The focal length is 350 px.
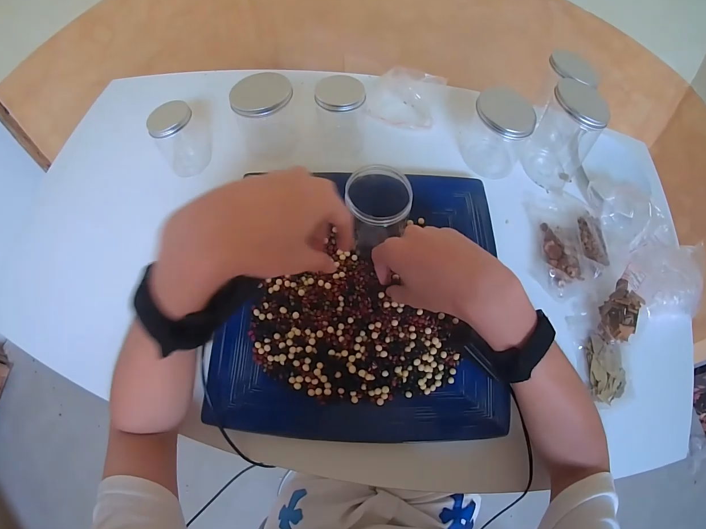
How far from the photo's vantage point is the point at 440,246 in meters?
0.282

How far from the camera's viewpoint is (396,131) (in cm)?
48.5

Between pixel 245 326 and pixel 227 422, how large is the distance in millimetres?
105

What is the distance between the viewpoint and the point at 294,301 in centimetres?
36.7

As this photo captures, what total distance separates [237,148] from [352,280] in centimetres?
27.1

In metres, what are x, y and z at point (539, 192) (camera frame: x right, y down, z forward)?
(0.276, -0.097, 0.453)

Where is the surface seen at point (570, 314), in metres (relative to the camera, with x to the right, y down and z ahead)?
(0.277, 0.067, 0.379)

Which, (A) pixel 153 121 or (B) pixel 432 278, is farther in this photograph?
(A) pixel 153 121

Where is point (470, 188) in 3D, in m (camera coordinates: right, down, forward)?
(0.154, -0.095, 0.429)

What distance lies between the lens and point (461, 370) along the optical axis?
345 millimetres

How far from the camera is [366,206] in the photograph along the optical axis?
0.404m

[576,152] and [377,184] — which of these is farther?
[576,152]

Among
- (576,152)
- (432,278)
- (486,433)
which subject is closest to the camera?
(432,278)

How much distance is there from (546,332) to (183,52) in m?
1.434

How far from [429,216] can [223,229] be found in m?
0.298

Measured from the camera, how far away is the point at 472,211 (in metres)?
0.417

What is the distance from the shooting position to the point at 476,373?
0.343 meters

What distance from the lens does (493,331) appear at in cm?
25.4

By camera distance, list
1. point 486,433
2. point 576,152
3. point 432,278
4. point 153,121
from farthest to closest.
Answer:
point 576,152, point 153,121, point 486,433, point 432,278

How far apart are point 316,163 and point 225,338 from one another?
26.3 cm

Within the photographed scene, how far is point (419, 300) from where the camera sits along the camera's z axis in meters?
0.296

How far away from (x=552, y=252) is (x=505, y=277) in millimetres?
198
